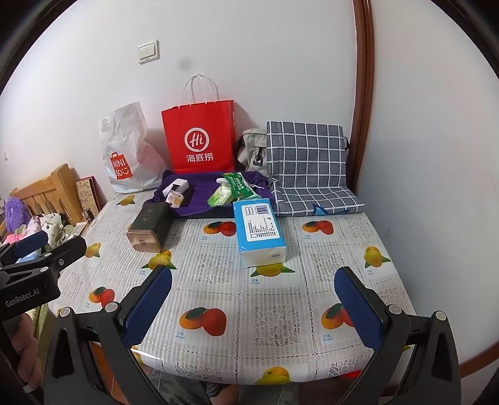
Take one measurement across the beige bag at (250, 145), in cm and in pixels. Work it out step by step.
Physical size ≈ 14.5 cm
Edge pixels: (250, 128), (251, 171)
Size in the image = √((251 − 250)² + (171 − 128)²) = 43 px
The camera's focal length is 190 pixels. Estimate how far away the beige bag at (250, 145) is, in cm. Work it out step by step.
Distance from the camera = focal length × physical size / size in the image = 190 × 14.5 / 43 = 64.1 cm
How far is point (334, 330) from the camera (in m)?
0.257
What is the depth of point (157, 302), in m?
0.083
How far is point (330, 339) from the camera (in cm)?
24.5
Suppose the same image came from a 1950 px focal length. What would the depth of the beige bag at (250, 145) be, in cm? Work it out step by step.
Distance from the camera = focal length × physical size / size in the image = 1950 × 14.5 / 43 = 657.6 cm
